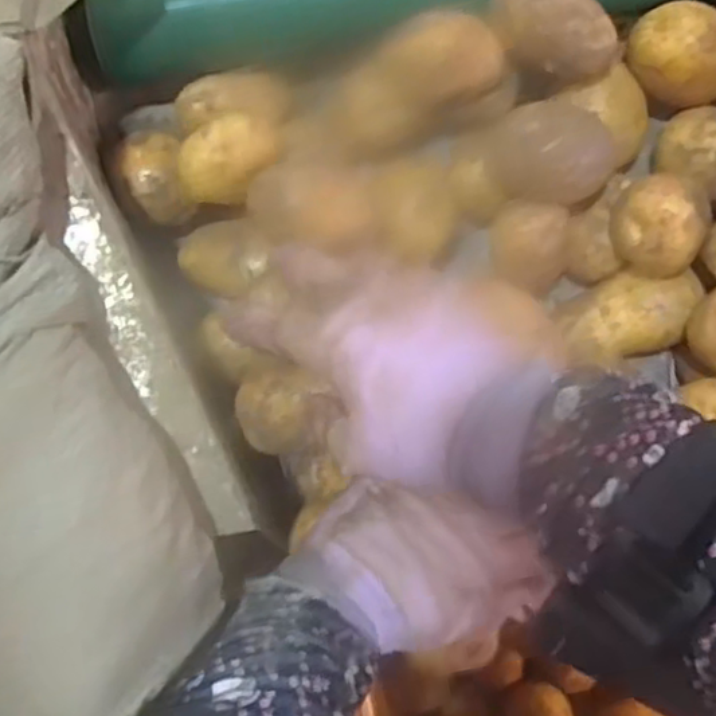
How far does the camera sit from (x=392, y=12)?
473mm

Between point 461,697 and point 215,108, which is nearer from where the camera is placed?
point 215,108

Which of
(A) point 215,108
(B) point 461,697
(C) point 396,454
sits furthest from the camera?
(B) point 461,697

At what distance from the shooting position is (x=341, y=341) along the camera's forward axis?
0.371 m

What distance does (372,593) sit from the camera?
412mm

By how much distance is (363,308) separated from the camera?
37.7 centimetres

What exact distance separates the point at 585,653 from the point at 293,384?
0.595ft

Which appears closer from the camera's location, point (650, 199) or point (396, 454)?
point (396, 454)

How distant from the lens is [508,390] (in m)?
0.344

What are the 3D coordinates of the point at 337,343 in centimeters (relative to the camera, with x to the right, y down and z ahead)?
(-0.9, -0.7, 37.3)

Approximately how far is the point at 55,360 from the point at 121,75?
193mm

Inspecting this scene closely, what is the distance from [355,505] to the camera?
42.5 centimetres

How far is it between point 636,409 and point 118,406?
0.664 feet

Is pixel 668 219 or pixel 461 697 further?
pixel 461 697

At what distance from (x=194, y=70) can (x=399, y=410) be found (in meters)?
0.233

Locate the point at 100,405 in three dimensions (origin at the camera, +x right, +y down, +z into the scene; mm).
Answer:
(-102, 18, 345)

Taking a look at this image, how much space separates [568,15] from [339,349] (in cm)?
20.4

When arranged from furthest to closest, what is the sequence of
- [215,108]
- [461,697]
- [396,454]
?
[461,697] > [215,108] > [396,454]

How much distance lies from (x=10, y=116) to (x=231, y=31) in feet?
0.513

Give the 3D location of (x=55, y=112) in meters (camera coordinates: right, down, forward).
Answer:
(-0.138, -0.112, 0.389)

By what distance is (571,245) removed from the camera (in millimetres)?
459

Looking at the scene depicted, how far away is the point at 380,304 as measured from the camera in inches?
14.93

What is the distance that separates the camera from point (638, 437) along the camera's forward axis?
31.1 centimetres
